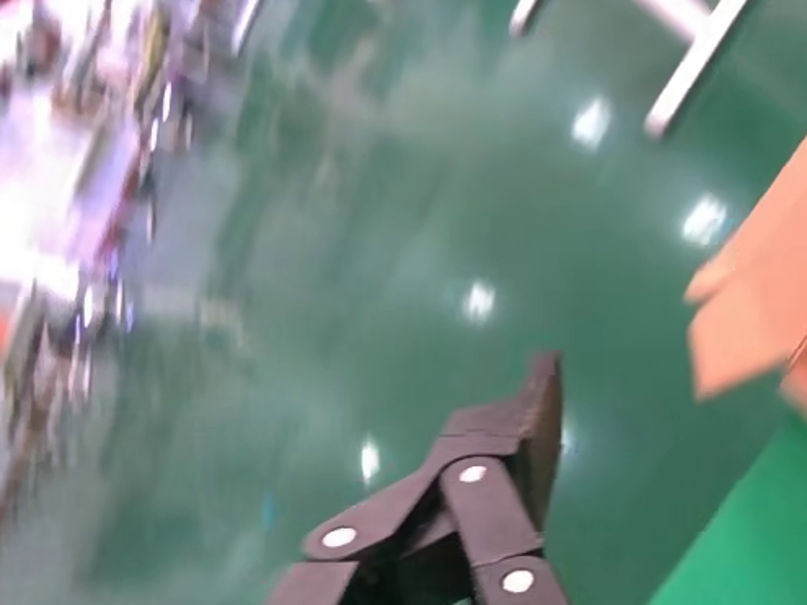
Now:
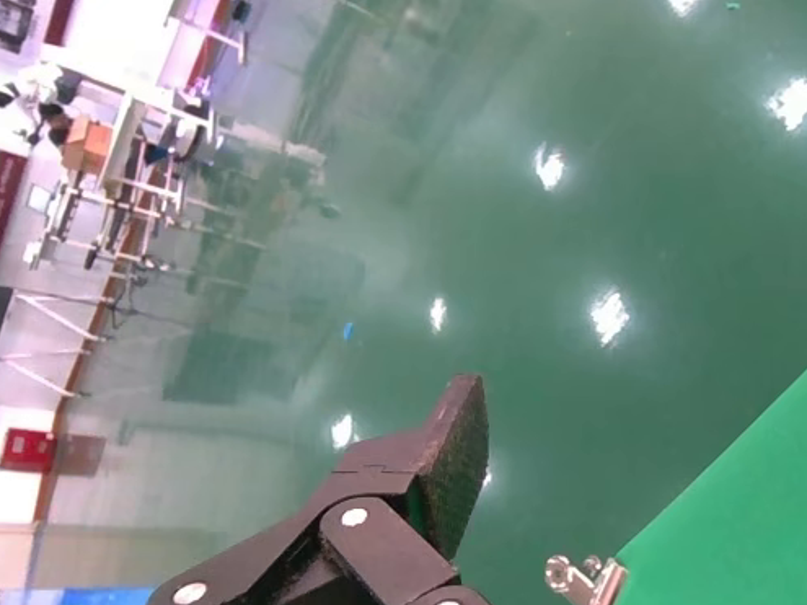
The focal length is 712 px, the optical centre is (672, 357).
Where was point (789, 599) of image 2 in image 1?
out of view
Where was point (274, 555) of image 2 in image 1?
on the gripper
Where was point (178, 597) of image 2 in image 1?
on the gripper
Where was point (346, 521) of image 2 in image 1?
on the gripper
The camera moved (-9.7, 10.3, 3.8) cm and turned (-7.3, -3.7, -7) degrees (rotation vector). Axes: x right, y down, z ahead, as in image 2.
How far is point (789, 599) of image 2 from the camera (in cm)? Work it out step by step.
Same point in image 1: out of view, so can't triangulate
Depth ≈ 39.4 cm
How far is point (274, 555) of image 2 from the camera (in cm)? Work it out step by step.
Same point in image 1: it moves with the camera, so can't triangulate
Depth ≈ 10.0 cm
